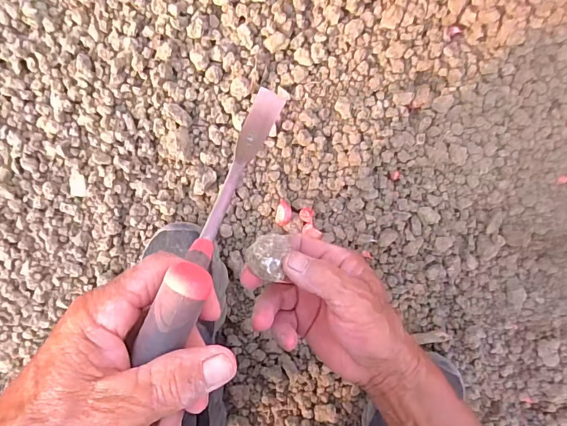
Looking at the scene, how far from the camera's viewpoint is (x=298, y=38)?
0.46m

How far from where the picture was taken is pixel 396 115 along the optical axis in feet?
1.56

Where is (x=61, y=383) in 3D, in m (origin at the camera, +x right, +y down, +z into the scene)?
(-0.096, 0.074, 0.179)

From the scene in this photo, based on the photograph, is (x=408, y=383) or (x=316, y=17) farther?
(x=316, y=17)

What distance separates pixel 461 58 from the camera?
1.544 feet

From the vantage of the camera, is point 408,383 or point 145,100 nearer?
point 408,383

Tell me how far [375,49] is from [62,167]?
38.7 centimetres

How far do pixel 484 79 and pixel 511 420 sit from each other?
1.352 ft

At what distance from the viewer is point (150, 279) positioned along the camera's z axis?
0.683 feet

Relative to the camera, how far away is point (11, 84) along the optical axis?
0.47m

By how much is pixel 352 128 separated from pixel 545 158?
8.84 inches

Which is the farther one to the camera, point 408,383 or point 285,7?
point 285,7

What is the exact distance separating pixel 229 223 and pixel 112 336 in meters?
0.29

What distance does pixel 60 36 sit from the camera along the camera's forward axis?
46.8 centimetres

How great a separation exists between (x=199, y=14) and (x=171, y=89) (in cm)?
9.0

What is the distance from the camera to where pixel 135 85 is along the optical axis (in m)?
0.47

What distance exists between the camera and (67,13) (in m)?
0.47

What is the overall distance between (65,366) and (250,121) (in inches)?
11.18

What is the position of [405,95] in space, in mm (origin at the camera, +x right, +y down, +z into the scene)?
(138, -132, 467)

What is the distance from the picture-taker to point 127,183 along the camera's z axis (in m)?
0.48

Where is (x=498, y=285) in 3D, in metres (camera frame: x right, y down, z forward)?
(0.258, 0.087, 0.494)
